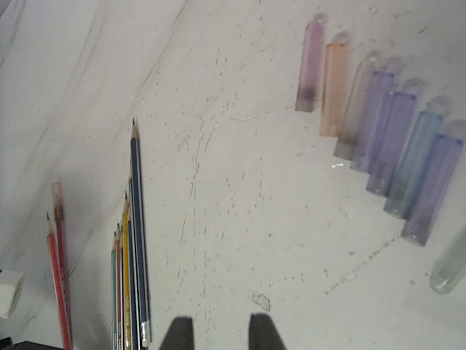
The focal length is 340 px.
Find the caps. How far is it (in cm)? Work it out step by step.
Position in the image: (393, 136)
Edges: (375, 193), (406, 92)
Span in the image = sqrt((406 - 375)^2 + (193 - 92)^2) = 106 px
Real span: about 4.8 cm
Depth = focal length * real span / span in the image = 340 * 4.8 / 106 = 15.4 cm
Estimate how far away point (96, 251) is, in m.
0.376
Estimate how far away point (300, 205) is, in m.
0.202
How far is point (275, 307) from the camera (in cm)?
21.2
